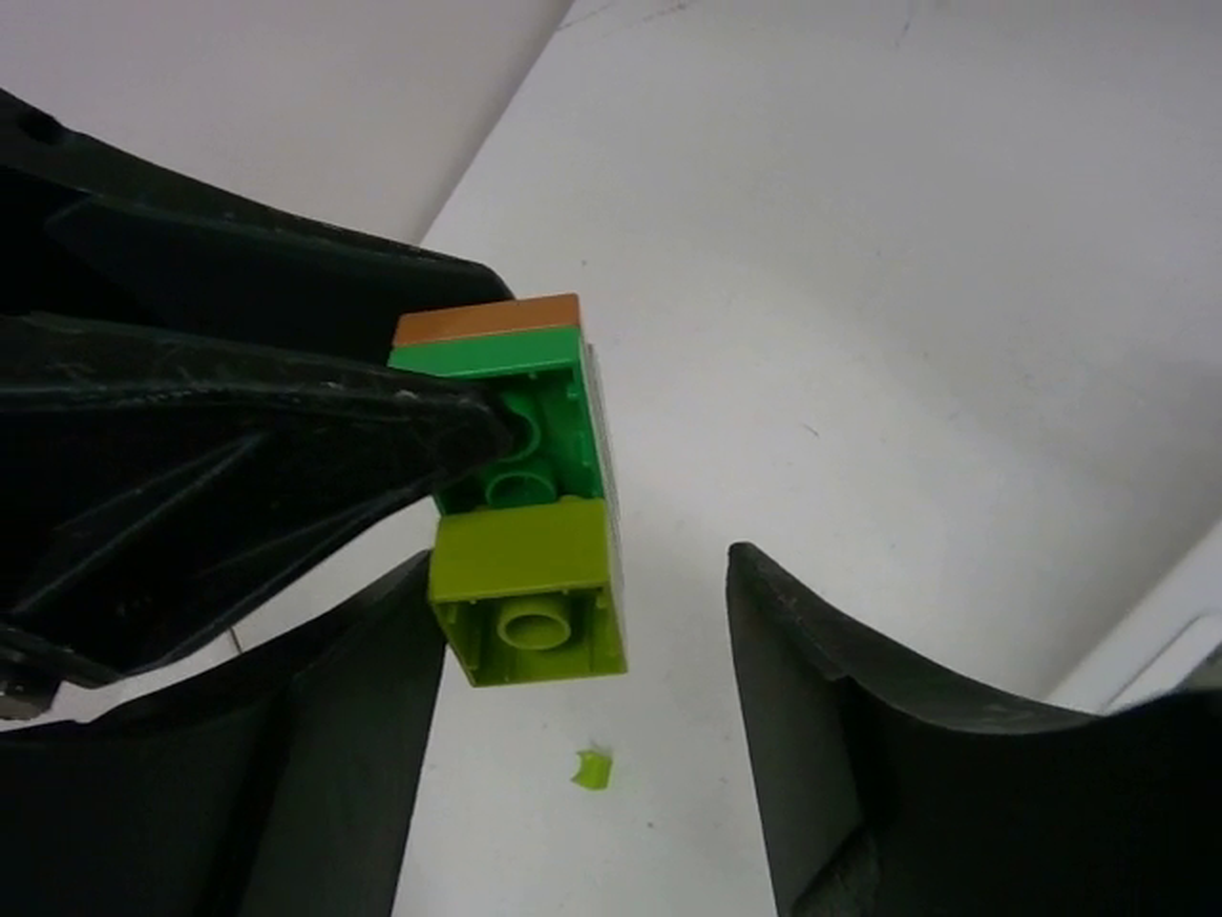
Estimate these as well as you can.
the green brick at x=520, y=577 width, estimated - 1.2 inches
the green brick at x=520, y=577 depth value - 5.0 inches
